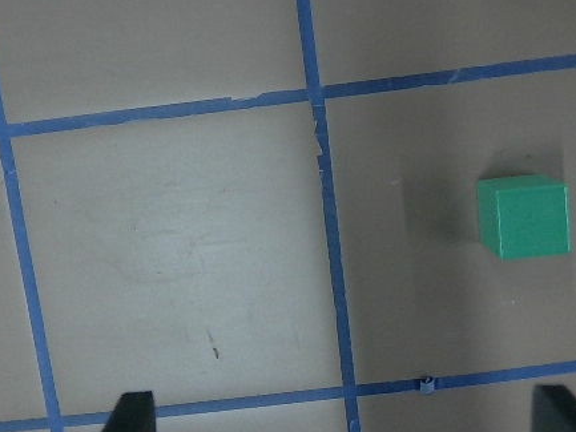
Estimate the distance between the camera and pixel <52, 335>. Tell me briefly.
Answer:
Close to 498 mm.
Let me know the depth of pixel <301, 178>. Tell me briefly.
Answer:
I'd estimate 469 mm.
I need the actual distance from pixel <182, 408> to pixel <52, 335>, not the on-screen one. Tell me briefly.
Answer:
120 mm or so.
How far does the camera sit from pixel <482, 398>? Tell me briefly.
Answer:
503 mm from the camera.
Is pixel <182, 408> at less than 200 mm from the camera? Reply YES or NO.
Answer:
NO
Pixel <319, 84> — depth? Tell me briefly.
Answer:
Estimated at 453 mm.
From the camera, how far is pixel <176, 271>? Tell me briefly.
Answer:
Maybe 486 mm.
How far away from the viewer does pixel <225, 122> sit? Tell me briefly.
Answer:
461 mm, roughly.
